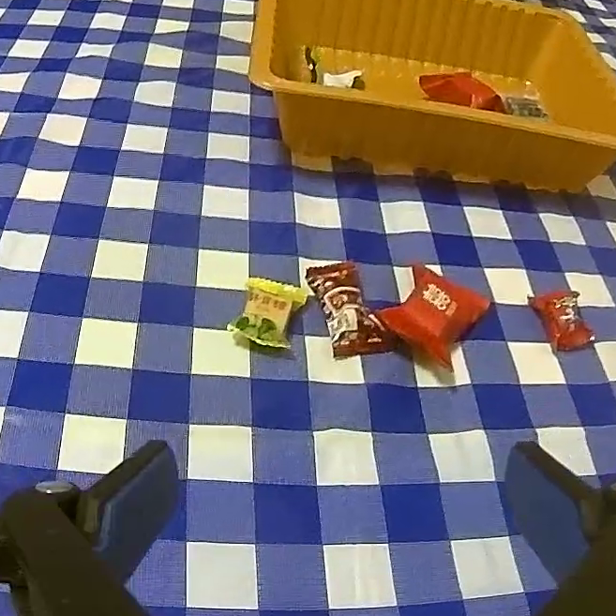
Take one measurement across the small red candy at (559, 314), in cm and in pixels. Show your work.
Real size ~ 3.5 cm
Edge pixels: (550, 293), (576, 350)
Apparent size = sqrt((576 - 550)**2 + (350 - 293)**2) = 63 px
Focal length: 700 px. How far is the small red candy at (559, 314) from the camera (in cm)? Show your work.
Depth = focal length * real size / apparent size = 700 * 3.5 / 63 = 38.9 cm
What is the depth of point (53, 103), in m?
0.44
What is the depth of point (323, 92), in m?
0.39
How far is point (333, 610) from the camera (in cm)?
24.8
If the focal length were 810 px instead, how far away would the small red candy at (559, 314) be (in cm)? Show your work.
Depth = focal length * real size / apparent size = 810 * 3.5 / 63 = 45.0 cm
